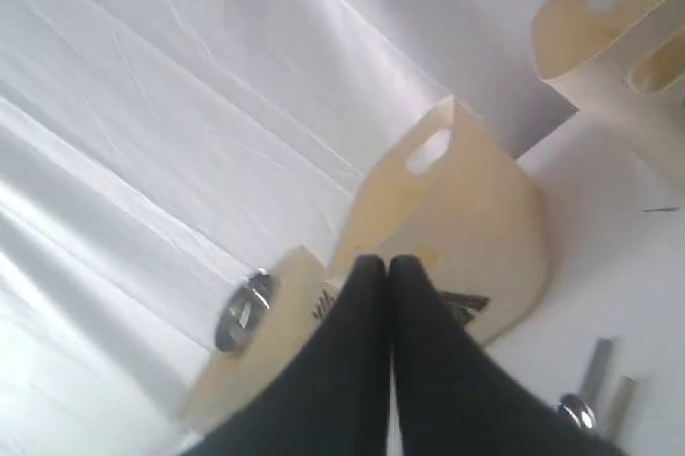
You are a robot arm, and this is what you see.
Aligning the TCP with the square bin seen at (663, 62) requires a shift to the right.
The side-to-side move that centers the gripper on the triangle bin seen at (466, 211) is 92 mm to the right.
For the fingers to line up with the cutlery seen at (591, 392), the hand should shift 159 mm to the right.
To point straight at the cutlery seen at (591, 392), the robot's hand shifts in its camera picture down.
